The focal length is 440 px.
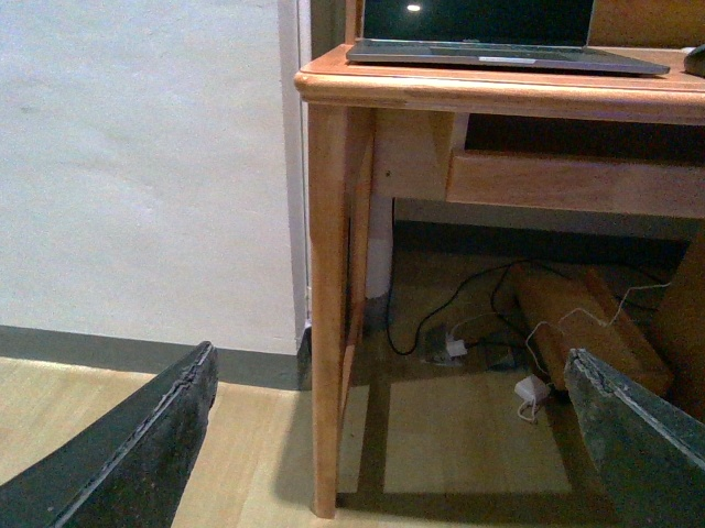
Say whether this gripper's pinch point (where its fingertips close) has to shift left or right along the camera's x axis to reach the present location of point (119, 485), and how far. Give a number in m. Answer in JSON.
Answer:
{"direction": "left", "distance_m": 0.044}

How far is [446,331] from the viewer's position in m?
1.195

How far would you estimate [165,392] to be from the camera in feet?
0.262

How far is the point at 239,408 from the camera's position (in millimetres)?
961

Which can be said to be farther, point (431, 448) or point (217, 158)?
point (431, 448)

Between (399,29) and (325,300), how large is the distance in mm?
368

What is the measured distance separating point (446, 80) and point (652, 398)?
1.093 feet

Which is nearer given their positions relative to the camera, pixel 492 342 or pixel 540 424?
pixel 540 424

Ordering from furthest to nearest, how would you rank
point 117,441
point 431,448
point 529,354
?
point 529,354 → point 431,448 → point 117,441

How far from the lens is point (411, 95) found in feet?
1.193

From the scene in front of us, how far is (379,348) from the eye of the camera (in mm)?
1148

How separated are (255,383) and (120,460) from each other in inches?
38.82

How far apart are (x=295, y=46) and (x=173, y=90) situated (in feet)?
0.659

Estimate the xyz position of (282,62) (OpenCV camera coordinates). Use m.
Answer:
(-0.102, -0.307, 0.645)

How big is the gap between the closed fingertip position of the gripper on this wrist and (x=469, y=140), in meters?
0.346

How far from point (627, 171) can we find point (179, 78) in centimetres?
61.5

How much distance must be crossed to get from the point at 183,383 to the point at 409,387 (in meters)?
1.002

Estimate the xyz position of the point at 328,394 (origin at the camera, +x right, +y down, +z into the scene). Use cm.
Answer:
(-3.2, 17.2, 60.7)

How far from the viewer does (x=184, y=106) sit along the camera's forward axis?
0.687 metres

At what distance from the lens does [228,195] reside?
29.91 inches

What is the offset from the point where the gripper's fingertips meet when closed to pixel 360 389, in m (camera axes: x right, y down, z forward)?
(0.012, 0.258, 0.924)

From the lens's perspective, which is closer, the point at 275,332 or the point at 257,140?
the point at 257,140

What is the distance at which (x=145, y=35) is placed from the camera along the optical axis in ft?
2.093

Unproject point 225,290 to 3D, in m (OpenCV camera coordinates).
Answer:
(-0.251, 0.041, 0.871)

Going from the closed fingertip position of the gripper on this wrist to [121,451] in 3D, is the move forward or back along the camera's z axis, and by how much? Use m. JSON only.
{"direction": "back", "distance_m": 0.036}

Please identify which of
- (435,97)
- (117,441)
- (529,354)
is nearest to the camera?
(117,441)

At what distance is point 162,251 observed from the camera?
83.6cm
